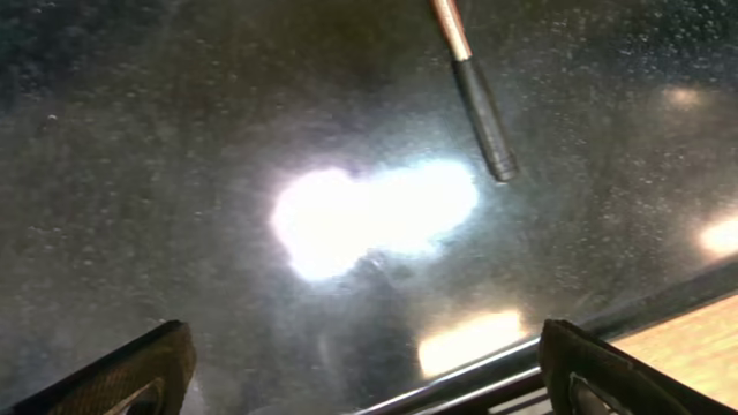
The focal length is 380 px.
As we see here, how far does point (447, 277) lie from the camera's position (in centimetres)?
27.6

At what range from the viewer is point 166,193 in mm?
259

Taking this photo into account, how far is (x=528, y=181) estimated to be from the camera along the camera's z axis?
0.25 m

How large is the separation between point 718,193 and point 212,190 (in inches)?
13.58

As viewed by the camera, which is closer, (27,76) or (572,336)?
(572,336)

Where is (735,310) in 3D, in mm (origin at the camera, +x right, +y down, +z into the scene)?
(274, 74, 280)

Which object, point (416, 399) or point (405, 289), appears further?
point (416, 399)

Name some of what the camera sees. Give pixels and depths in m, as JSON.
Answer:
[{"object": "wooden strip", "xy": [692, 347], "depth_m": 0.289}]

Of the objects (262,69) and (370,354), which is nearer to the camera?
(262,69)

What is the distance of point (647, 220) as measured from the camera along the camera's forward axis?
261 millimetres

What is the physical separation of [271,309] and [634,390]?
254 millimetres

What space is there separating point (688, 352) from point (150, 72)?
435 millimetres

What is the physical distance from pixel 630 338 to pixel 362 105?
0.874 ft

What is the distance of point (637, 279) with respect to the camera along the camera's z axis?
0.28m

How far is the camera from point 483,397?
0.29 m

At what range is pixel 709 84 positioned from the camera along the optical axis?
0.769 feet

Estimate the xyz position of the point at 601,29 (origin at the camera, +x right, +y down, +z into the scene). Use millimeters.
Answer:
(141, -109, 226)

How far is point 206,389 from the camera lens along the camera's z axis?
309 mm
